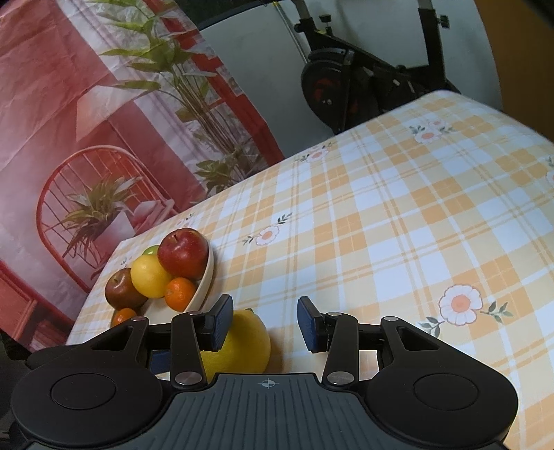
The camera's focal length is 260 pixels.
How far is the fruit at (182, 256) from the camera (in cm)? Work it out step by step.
True size ~ 5.7 cm
Edges: (178, 276), (188, 227)
Apparent size = sqrt((188 - 178)**2 + (276 - 227)**2) = 50 px
Depth = focal length * true size / apparent size = 260 * 5.7 / 50 = 29.6 cm
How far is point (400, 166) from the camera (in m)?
0.247
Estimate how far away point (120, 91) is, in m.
0.620
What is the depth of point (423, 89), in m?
0.702
